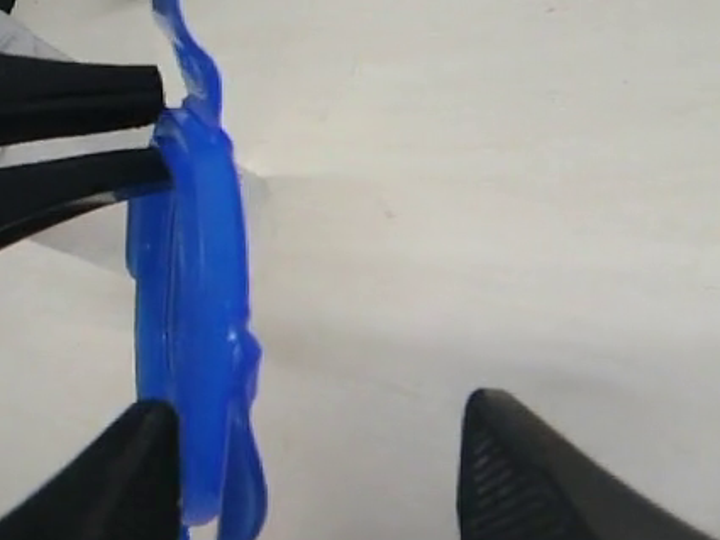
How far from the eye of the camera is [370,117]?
1.223ft

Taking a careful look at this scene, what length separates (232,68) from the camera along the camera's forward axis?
465 mm

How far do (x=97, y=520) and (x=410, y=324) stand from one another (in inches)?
9.43

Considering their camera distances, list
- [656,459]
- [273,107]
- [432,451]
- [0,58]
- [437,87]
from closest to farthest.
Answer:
[0,58] < [656,459] < [432,451] < [437,87] < [273,107]

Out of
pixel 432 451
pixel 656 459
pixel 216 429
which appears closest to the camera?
pixel 216 429

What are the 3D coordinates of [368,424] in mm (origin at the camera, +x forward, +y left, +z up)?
(310, -3, -57)

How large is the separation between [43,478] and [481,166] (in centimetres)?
28.8

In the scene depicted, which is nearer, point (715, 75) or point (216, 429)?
point (216, 429)

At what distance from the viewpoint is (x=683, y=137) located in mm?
272

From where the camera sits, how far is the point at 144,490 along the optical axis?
9.0 cm

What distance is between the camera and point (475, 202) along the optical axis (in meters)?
0.317

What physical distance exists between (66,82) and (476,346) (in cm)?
17.1

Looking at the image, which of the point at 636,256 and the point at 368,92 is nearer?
the point at 636,256

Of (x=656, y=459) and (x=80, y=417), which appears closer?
(x=656, y=459)

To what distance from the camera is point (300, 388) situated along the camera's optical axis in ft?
1.114

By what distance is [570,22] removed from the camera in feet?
1.045

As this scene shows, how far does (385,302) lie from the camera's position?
32.7cm

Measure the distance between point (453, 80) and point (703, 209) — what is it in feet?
0.406

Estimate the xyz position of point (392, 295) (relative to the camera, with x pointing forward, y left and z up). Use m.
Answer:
(0.326, -0.012, -0.010)

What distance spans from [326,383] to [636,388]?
123 mm

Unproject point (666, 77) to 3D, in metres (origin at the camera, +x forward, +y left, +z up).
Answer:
(0.284, -0.100, 0.063)

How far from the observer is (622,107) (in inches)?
11.44

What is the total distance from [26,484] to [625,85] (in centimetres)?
36.0
